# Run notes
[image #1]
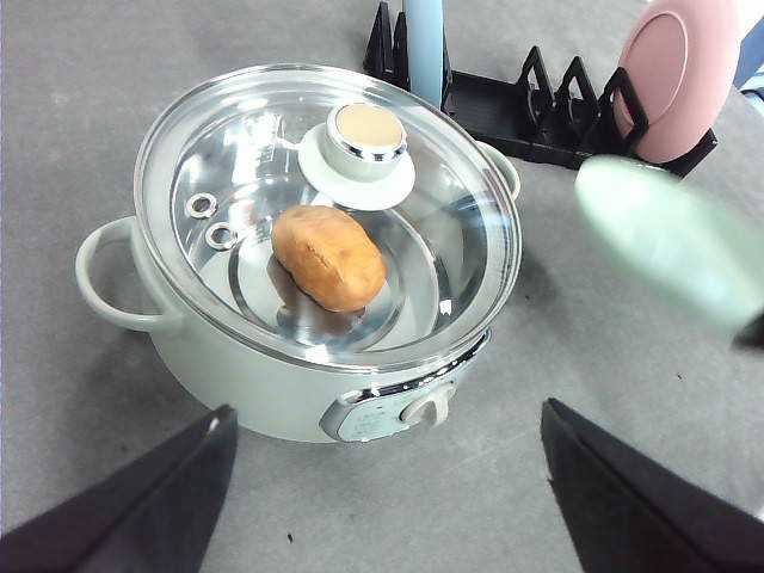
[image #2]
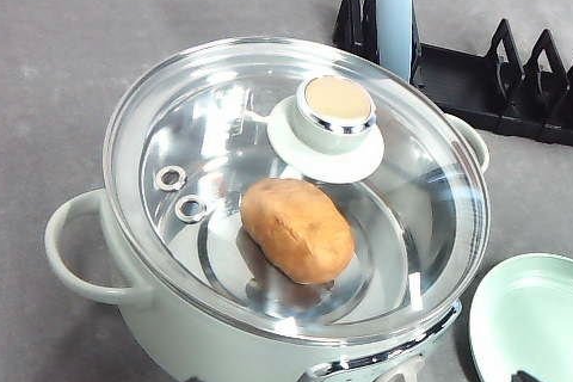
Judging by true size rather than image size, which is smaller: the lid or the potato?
The potato
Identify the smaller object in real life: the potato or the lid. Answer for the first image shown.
The potato
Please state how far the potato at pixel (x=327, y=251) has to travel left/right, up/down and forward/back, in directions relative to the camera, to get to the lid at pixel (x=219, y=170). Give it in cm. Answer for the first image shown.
Left: 7.8 centimetres, then up: 5.8 centimetres, then forward: 1.3 centimetres
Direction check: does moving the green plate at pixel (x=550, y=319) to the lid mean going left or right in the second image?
Left
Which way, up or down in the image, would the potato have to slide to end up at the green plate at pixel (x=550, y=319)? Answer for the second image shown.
Down
